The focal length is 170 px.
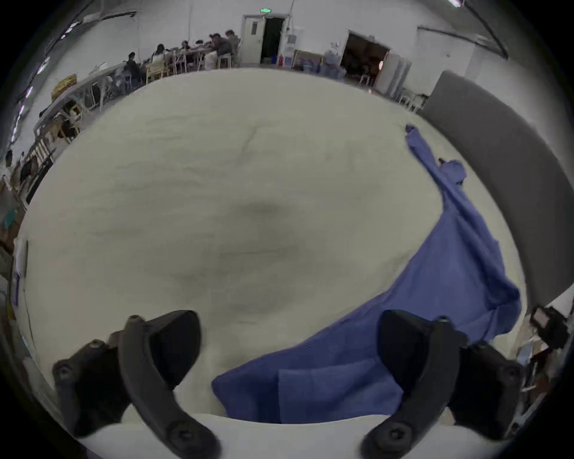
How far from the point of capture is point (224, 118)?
9.53 inches

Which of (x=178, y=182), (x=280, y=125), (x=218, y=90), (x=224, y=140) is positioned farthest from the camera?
(x=218, y=90)

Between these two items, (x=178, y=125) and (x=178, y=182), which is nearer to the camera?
(x=178, y=182)

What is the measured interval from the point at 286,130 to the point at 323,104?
227mm

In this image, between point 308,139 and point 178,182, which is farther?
point 308,139

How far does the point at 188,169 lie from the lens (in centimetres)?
18.1

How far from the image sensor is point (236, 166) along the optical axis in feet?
0.640

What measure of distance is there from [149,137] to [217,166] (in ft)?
0.525

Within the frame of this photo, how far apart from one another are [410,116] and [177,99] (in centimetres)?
117.1

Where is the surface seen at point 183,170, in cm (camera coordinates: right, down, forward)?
(-13.0, -7.4, 18.0)

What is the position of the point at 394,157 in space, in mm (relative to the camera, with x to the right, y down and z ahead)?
(229, -156, 296)

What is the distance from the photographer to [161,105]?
0.863 ft

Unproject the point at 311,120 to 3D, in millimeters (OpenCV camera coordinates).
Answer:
(47, -211, 283)

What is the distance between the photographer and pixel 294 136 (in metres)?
0.241

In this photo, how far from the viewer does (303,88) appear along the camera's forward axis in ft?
1.420

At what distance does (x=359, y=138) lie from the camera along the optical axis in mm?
287

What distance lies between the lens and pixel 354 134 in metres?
0.291

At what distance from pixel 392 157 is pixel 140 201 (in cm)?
44.0

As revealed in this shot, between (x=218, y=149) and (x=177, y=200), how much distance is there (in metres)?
0.089

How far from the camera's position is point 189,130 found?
8.37 inches

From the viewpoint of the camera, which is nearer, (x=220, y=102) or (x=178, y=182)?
(x=178, y=182)

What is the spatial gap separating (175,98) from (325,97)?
0.425m

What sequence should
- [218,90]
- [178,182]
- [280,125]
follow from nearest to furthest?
[178,182] → [280,125] → [218,90]
